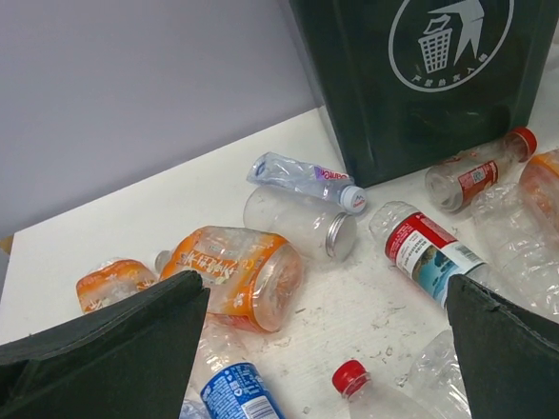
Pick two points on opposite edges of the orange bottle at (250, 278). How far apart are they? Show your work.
True size ≈ 14.6 cm
Opposite edges: (177, 247), (291, 296)
Size in pixels = sqrt((291 - 177)^2 + (296 - 247)^2) = 124 px
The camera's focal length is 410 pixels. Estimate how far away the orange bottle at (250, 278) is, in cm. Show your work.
Distance = focal length * true size / size in pixels = 410 * 14.6 / 124 = 48.3 cm
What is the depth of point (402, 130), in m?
0.487
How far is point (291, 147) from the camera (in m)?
0.649
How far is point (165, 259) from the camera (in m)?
0.507
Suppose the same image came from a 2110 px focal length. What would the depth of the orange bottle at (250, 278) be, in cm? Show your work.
Distance = focal length * true size / size in pixels = 2110 * 14.6 / 124 = 248.4 cm
